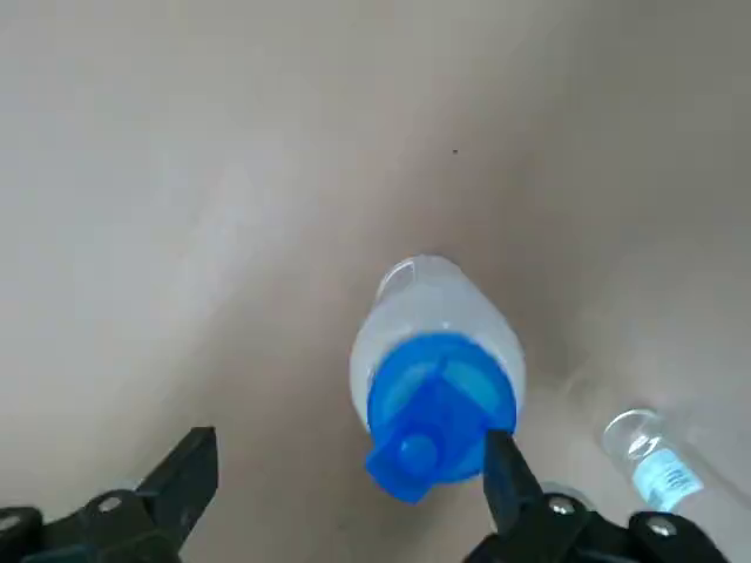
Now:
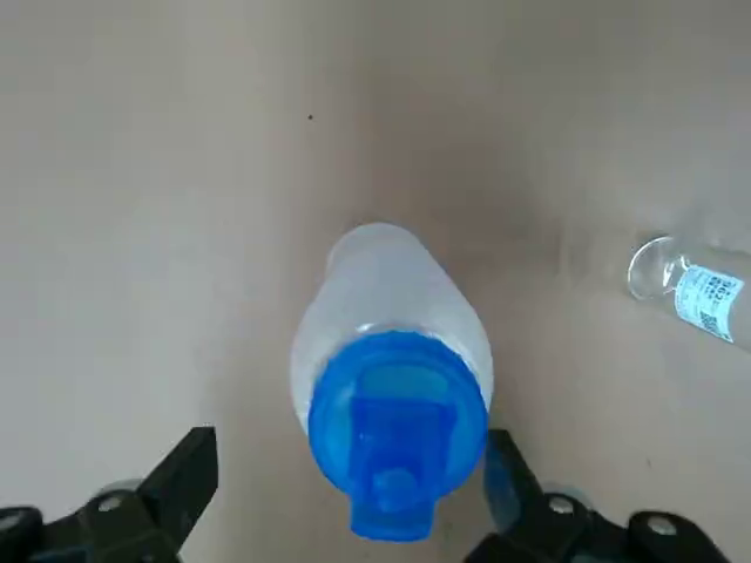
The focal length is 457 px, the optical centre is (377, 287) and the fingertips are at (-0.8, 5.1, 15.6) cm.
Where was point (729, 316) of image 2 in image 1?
[675, 504]
